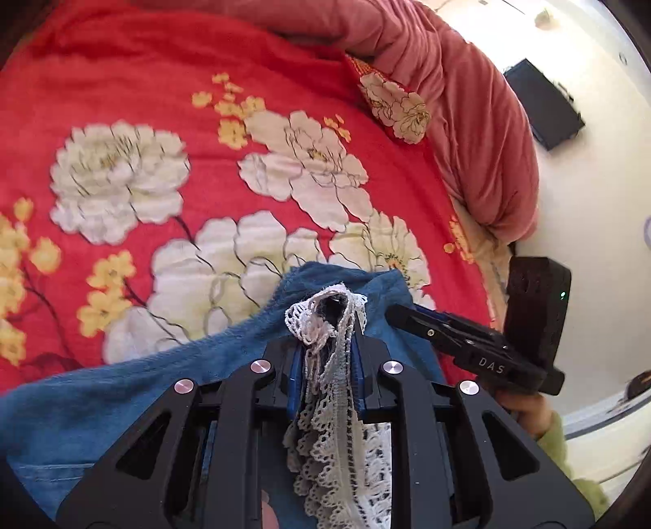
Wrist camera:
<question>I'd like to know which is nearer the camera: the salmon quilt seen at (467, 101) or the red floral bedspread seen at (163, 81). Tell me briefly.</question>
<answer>The red floral bedspread is nearer.</answer>
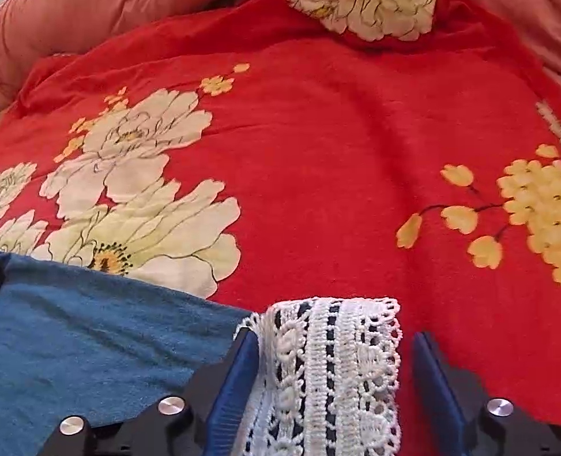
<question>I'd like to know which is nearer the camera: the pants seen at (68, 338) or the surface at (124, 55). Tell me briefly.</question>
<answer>The pants seen at (68, 338) is nearer.</answer>
